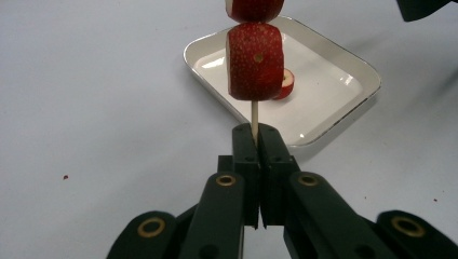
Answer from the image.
Q1. gripper aperture needed for the red fruit slice at (x=253, y=40)?
A1. The red fruit slice at (x=253, y=40): about 0.020 metres.

Q2. Camera distance of the red fruit slice at (x=253, y=40)?
A2. Approximately 0.082 metres.

Q3. What distance is the shallow white tray from the camera at?
A3. 0.239 metres or so.

